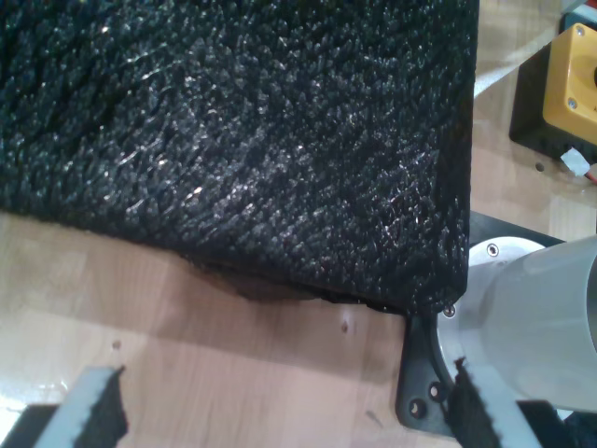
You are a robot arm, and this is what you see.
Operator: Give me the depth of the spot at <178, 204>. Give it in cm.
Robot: Its depth is about 23.6 cm.
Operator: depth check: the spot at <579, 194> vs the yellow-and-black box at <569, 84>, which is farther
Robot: I'd go with the spot at <579, 194>.
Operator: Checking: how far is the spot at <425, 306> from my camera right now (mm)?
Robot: It's roughly 266 mm from the lens.
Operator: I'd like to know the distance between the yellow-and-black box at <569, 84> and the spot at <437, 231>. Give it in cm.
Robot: Close to 17.2 cm.
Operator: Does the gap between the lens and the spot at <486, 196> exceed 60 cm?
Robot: No.
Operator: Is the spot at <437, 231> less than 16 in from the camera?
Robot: Yes.
